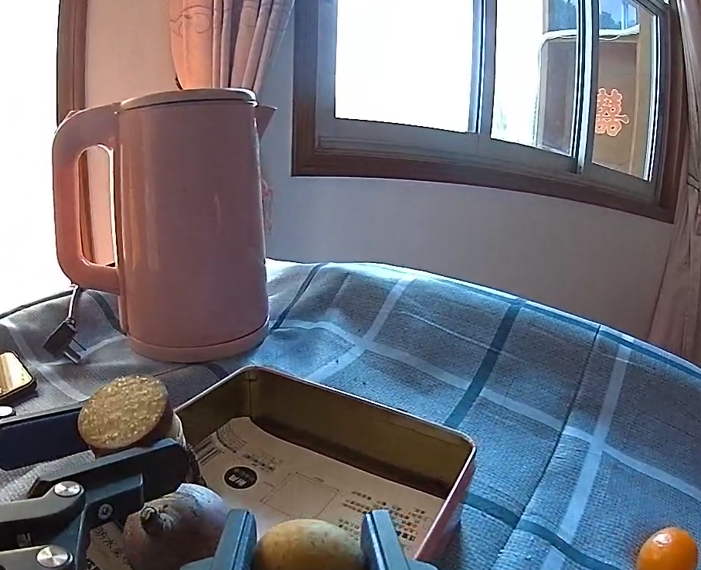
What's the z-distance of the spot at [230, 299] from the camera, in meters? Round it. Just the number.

0.40

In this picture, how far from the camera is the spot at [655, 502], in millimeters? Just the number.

244

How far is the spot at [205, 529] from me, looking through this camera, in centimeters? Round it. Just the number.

16

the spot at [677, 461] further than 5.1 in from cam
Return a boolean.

true

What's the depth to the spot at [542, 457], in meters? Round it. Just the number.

0.29

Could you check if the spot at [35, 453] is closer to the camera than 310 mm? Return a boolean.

true

